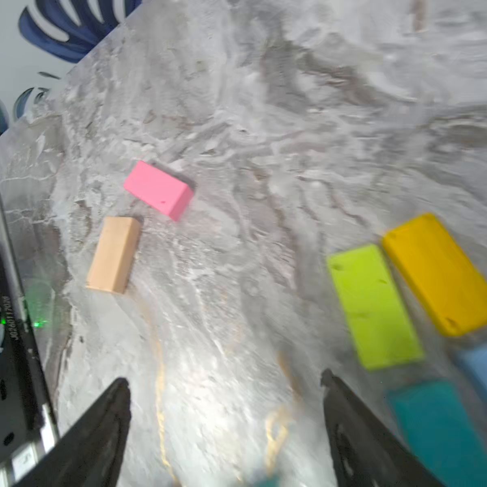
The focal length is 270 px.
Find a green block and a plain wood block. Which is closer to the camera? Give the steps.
Green block: pixel (387, 343), depth: about 14.8 cm
Plain wood block: pixel (111, 264), depth: about 22.0 cm
Compare the depths: 14.8 < 22.0
Closer to the camera: green block
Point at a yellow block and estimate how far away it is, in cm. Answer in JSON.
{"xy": [463, 305], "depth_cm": 14.3}
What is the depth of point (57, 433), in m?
0.202
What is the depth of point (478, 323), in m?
0.140
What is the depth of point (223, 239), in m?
0.209
